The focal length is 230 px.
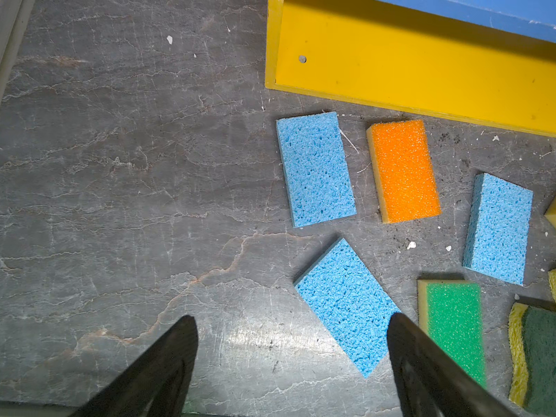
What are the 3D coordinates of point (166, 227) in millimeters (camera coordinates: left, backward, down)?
(121, -266, 18)

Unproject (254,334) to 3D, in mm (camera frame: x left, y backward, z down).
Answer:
(25, -263, 128)

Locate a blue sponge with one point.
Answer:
[346,307]

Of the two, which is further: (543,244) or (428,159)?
(543,244)

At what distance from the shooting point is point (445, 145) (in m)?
0.301

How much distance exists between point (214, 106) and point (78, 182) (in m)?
0.165

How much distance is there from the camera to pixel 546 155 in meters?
0.313

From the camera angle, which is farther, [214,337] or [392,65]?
[392,65]

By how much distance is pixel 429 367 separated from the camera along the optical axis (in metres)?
0.067

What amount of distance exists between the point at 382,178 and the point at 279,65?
178 millimetres

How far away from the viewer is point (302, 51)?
0.924 feet

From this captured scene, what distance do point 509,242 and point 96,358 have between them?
1.600 feet

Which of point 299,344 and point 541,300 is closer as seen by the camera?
point 299,344

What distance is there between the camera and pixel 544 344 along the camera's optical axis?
0.865 feet

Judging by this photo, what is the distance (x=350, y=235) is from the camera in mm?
280

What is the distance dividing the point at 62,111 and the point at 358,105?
34.4 centimetres

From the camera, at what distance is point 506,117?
0.300 m

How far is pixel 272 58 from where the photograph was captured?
23.5cm
